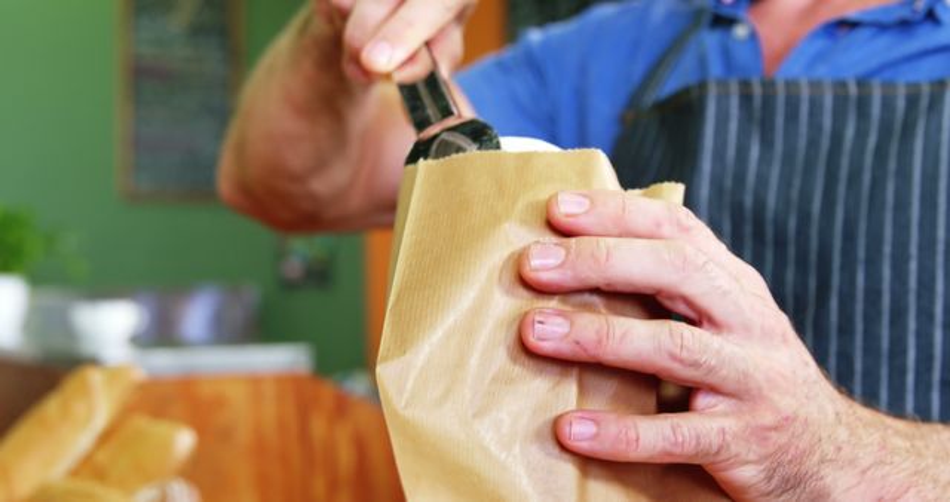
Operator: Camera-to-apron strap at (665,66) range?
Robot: around 38.9 in
